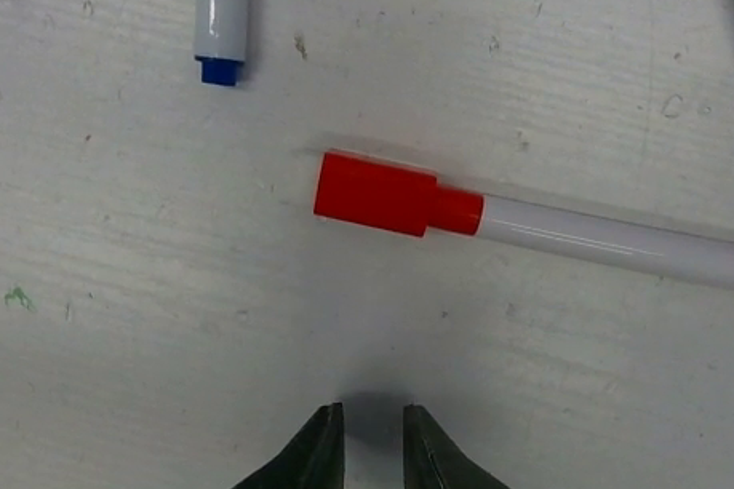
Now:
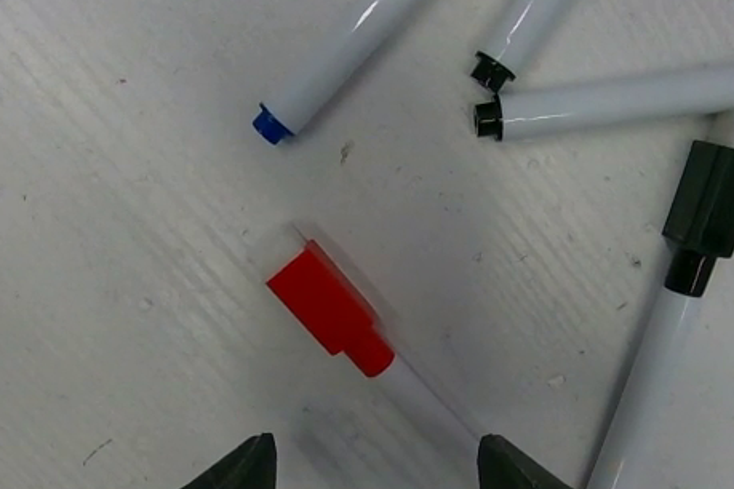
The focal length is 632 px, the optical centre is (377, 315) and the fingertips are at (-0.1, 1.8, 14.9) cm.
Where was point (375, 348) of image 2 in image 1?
[458, 203]
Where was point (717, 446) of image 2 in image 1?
out of view
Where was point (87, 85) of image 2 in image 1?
[66, 163]
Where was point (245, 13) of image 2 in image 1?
[136, 1]
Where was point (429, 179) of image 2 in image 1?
[393, 10]
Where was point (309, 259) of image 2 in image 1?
[339, 166]
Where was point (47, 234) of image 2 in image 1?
[126, 313]
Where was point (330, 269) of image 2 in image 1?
[364, 161]
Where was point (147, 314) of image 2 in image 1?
[248, 323]
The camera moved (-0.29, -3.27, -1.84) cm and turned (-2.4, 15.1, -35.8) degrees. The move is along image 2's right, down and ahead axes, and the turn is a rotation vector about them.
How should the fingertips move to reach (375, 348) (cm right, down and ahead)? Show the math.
Same point in image 1: (458, 203)
Lens distortion: small
Corrected for the turn = (458, 203) rotated by (2.4, -15.1, 35.8) degrees = (359, 197)
Parallax in y = 197 - 348 = -151 px
Pixels from centre = 197 - 315 = -118 px
Depth = (focal length * move down - pixels from centre * move ahead) / parallax = (632 * (-3.27) - (-118) * (-1.84)) / (-151) = (-2066.64 - 217.12) / (-151) = -2283.76 / (-151) = 15.1 cm
Right of the camera = (x - centre x) * depth / focal length = (375 - 377) * 15.1 / 632 = 0.0 cm
Down from the camera = (y - centre y) * depth / focal length = (348 - 315) * 15.1 / 632 = 0.8 cm
Offset = (right, down, depth) - fingertips = (0.0, 0.8, 15.1) - (-0.1, 1.8, 14.9) = (0.1, -1.0, 0.2) cm
Is that point where the fingertips would close? maybe
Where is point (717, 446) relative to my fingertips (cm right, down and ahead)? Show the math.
Same point in image 1: out of view, so can't triangulate
Depth ≈ 17.0 cm
Right of the camera ≈ 9.3 cm
Down from the camera ≈ 3.6 cm
Offset = (right, down, depth) - fingertips = (9.3, 3.6, 17.0) - (-0.1, 1.8, 14.9) = (9.4, 1.8, 2.1) cm
Is that point where the fingertips would close? no
